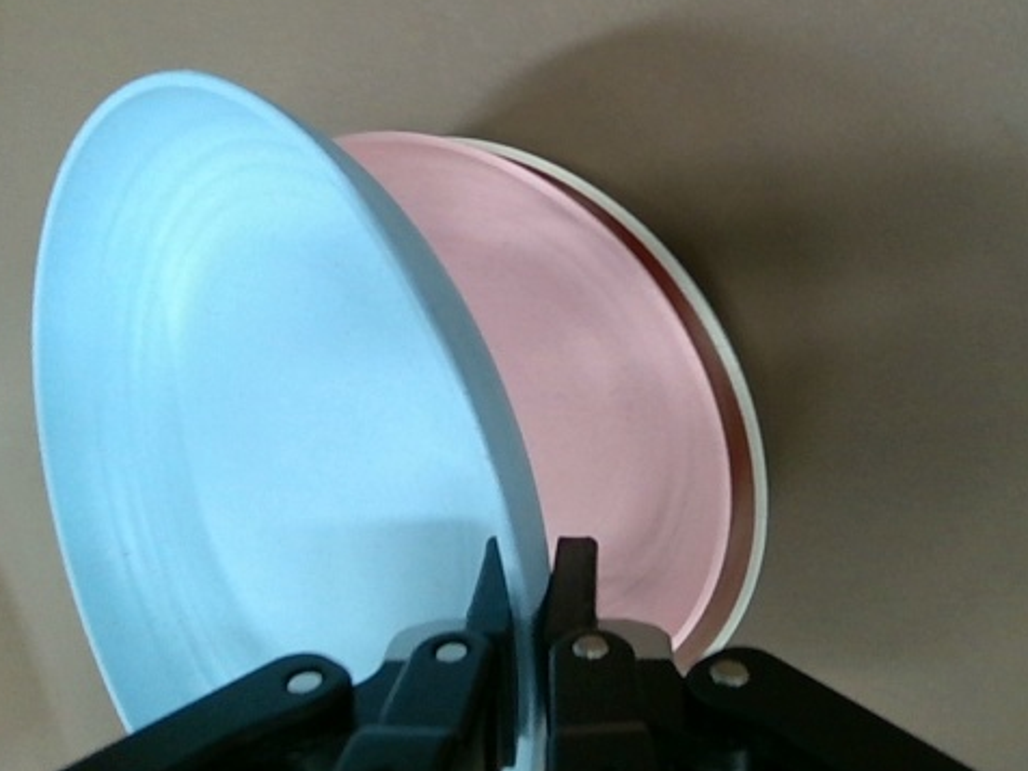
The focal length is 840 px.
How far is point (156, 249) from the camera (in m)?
0.220
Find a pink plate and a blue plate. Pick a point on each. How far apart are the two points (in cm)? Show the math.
Pink plate: pixel (618, 368), depth: about 23.7 cm
Blue plate: pixel (286, 465), depth: about 22.4 cm
Difference in the image plane: about 9.3 cm
Depth difference = 23.7 - 22.4 = 1.3 cm
Distance = sqrt(difference in the image plane^2 + depth difference^2) = sqrt(9.3^2 + 1.3^2) = 9.4 cm
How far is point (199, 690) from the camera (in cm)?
23.5
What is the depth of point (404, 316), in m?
0.189
